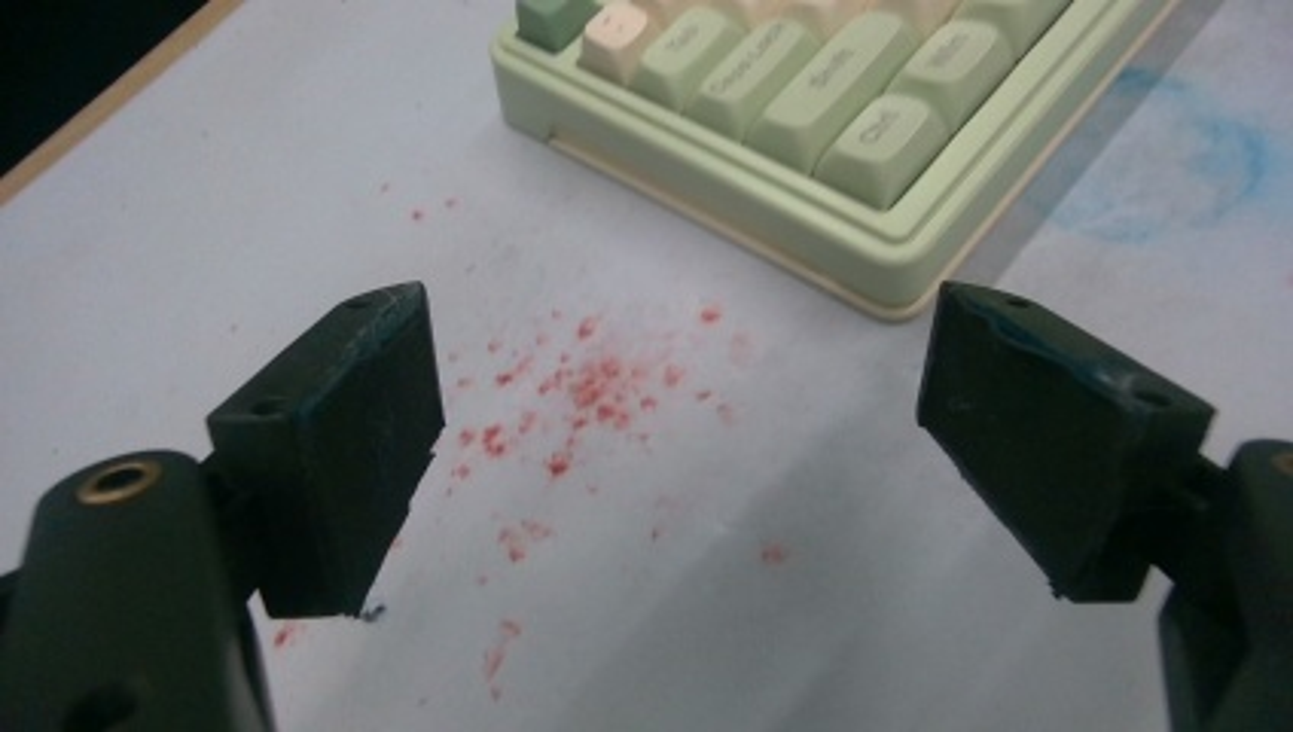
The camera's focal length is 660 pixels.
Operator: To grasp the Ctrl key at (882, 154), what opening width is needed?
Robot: 2.3 centimetres
